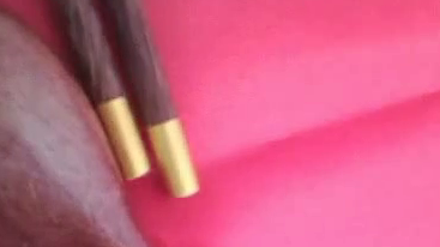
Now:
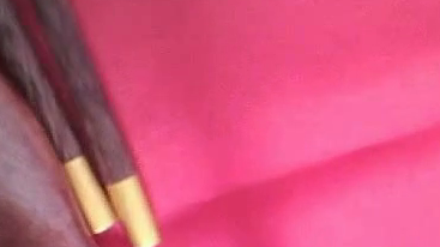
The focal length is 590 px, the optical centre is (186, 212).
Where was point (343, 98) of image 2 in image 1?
[407, 46]
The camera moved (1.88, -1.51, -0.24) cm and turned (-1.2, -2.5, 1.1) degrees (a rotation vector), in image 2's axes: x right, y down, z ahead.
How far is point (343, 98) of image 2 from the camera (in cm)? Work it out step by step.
Match in image 1: (407, 46)
Lens distortion: small
Without the rotation = (407, 46) rotated by (1.2, 2.5, -1.1) degrees = (435, 25)
Disparity in x = 435 - 343 = 92 px
Pixels from centre = 435 - 186 = 249 px
Depth = (focal length · move right - pixels from centre · move ahead) / disparity = (590 · 1.88 - 249 · (-0.24)) / 92 = (1109.2 - (-59.76)) / 92 = 1168.96 / 92 = 12.7 cm
